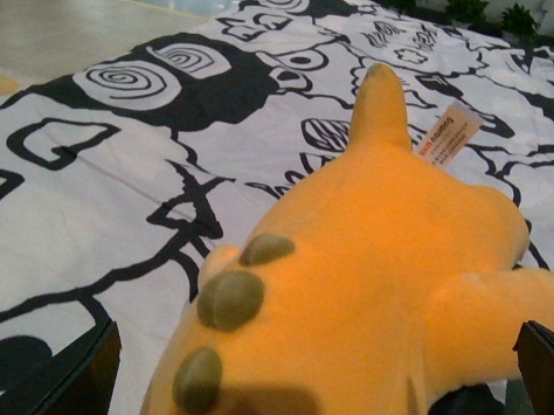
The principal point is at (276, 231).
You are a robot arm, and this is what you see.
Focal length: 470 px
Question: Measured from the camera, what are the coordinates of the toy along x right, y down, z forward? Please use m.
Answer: (0.033, 0.019, 0.163)

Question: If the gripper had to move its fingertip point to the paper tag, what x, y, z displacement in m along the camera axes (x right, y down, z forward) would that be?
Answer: (0.090, -0.078, 0.160)

